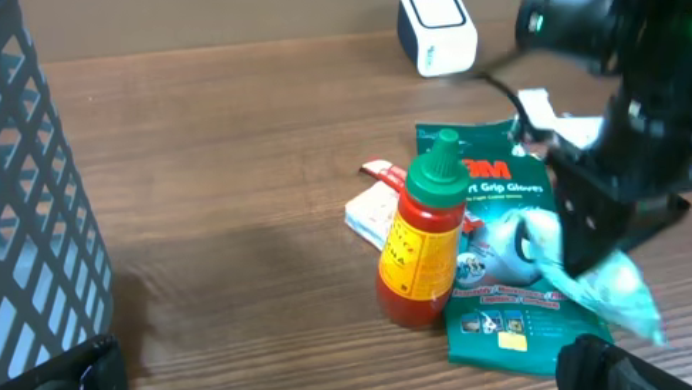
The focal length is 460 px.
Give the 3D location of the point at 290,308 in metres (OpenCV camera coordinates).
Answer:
(-0.047, 0.097, 0.395)

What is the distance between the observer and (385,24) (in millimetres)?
757

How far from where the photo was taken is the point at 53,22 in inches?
25.20

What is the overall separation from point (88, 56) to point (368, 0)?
16.97 inches

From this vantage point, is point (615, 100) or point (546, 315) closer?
point (615, 100)

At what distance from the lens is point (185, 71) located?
66.1 cm

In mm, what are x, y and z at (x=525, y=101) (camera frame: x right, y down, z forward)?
(149, -78, 382)

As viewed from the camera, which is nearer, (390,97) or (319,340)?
(319,340)

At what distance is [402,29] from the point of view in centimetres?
68.5

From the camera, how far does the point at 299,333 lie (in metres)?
0.38

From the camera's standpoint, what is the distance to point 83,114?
587 mm

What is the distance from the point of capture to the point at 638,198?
0.28 m

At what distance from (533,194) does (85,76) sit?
0.61 meters

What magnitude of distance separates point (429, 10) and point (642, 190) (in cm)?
45.0

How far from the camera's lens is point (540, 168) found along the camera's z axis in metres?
0.50

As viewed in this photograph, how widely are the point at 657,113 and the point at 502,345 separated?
196mm

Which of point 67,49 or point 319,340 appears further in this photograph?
point 67,49

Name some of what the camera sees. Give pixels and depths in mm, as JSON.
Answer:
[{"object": "sauce bottle", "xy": [422, 245], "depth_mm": 315}, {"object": "pale green pouch", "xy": [611, 292], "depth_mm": 336}]
